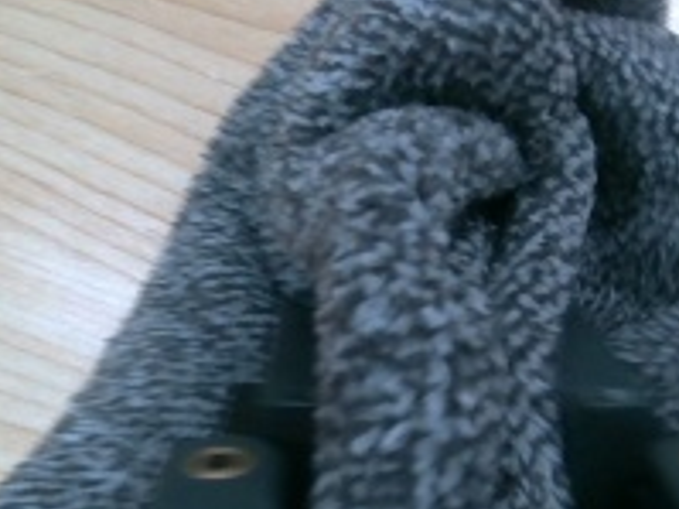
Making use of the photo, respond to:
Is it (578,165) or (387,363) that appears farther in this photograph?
(578,165)

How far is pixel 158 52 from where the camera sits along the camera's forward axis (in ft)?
0.546

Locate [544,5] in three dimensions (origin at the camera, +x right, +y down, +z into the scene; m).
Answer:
(0.024, -0.029, 0.088)

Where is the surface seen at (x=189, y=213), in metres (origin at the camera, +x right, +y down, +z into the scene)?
(-0.022, -0.006, 0.113)

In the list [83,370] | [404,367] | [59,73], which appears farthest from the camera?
[59,73]

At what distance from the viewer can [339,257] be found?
7.1cm

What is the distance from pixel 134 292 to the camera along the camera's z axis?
134mm

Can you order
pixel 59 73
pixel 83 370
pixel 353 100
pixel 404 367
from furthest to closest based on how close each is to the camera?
1. pixel 59 73
2. pixel 83 370
3. pixel 353 100
4. pixel 404 367

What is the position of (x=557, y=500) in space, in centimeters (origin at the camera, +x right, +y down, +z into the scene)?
(2.0, 2.3, 6.7)

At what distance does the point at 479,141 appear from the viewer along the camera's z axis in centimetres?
8.4

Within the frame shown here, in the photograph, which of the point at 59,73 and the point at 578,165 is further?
the point at 59,73

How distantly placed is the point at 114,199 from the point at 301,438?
0.287 ft

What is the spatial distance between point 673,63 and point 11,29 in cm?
14.2

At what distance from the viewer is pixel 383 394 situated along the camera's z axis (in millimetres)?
61

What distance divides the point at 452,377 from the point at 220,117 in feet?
0.349

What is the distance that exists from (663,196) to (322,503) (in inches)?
2.64

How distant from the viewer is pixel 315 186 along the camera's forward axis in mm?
81

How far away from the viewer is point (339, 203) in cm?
7.5

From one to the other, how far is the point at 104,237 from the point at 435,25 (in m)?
0.081

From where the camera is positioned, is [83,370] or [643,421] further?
[83,370]

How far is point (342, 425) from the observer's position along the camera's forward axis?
0.061 metres

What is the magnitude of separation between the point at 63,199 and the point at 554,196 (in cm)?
9.8

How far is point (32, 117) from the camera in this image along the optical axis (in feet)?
0.518
